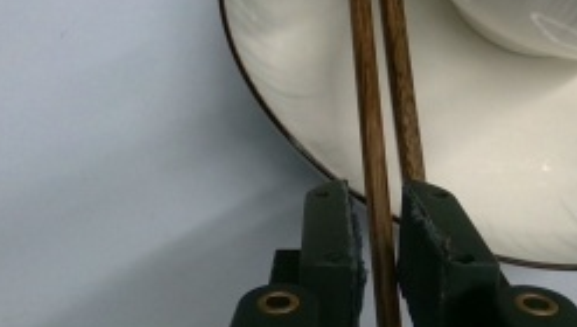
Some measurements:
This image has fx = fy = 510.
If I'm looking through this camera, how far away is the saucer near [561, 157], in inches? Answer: I'd estimate 6.2in.
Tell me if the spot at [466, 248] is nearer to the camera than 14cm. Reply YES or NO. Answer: YES
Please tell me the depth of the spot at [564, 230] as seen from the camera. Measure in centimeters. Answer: Looks like 14.0cm.
